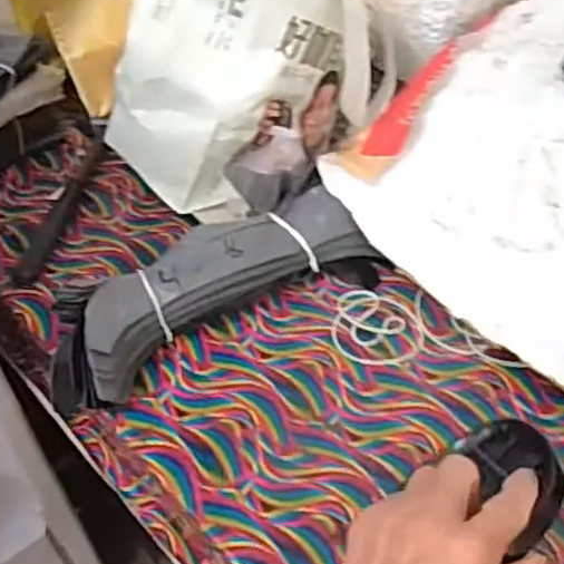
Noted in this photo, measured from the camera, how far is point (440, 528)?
1.101 ft

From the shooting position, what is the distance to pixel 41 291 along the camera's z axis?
0.650 meters

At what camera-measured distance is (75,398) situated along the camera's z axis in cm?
53.8

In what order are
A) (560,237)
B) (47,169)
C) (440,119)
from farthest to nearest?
(47,169) → (440,119) → (560,237)

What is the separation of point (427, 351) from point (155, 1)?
1.223ft

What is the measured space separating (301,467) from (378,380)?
0.094 meters

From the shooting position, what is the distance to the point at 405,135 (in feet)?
2.189

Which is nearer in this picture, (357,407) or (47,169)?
(357,407)

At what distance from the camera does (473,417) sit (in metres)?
0.537

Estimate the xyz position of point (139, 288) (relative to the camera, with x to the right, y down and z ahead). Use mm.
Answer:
(-112, 5, 580)

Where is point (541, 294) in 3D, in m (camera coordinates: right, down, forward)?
(0.205, 0.010, 0.586)

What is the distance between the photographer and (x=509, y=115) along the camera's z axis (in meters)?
0.663

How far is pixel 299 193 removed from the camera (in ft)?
2.127

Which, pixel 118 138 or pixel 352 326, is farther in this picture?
pixel 118 138

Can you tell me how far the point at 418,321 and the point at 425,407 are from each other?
8.3 centimetres

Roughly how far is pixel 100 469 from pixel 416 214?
1.110 feet

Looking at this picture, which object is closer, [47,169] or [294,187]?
[294,187]

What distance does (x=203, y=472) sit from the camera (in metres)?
0.515

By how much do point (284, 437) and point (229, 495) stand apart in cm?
6.0

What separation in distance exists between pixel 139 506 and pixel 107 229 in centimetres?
26.4

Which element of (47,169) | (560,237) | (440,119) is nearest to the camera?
(560,237)

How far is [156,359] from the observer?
591mm

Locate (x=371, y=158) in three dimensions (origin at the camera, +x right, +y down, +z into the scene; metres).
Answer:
(0.079, -0.109, 0.655)
